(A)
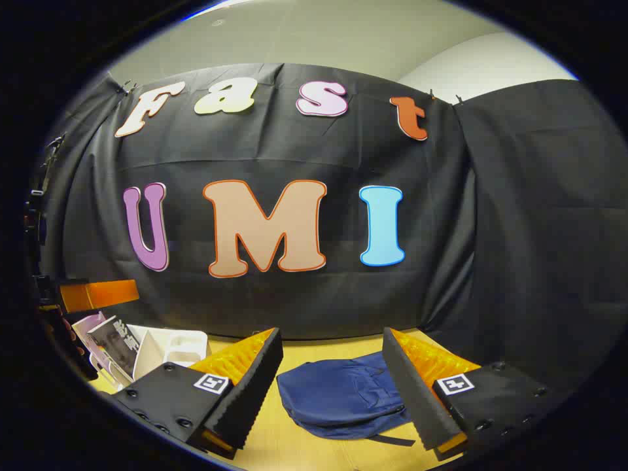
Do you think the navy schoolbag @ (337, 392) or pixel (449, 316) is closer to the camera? The navy schoolbag @ (337, 392) is closer to the camera.
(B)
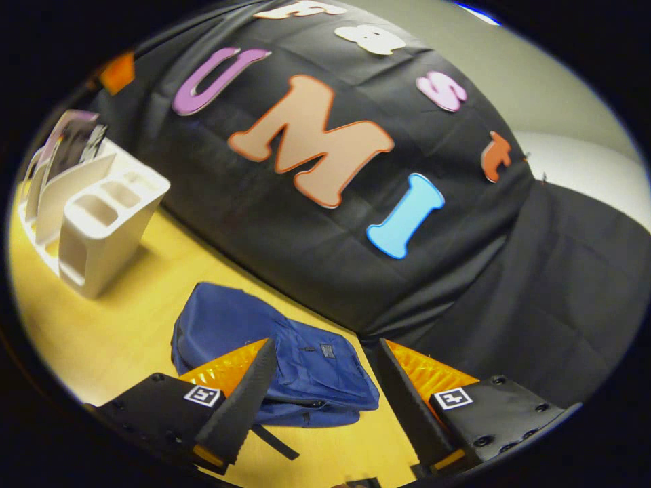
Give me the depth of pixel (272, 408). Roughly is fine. Around 8in.
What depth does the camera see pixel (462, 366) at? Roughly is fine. I'd estimate 24in.
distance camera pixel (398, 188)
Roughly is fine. Close to 24in.
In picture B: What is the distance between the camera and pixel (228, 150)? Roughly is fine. Depth: 19in.
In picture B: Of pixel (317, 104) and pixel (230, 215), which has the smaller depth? Pixel (317, 104) is the nearer one.
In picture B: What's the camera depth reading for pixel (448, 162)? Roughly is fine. 24in, roughly.
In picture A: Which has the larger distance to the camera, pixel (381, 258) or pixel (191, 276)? Pixel (381, 258) is more distant.
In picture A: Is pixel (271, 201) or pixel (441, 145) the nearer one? It's pixel (271, 201).
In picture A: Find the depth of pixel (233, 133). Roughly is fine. Somewhere near 22in.
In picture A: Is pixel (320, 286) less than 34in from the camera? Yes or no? Yes.
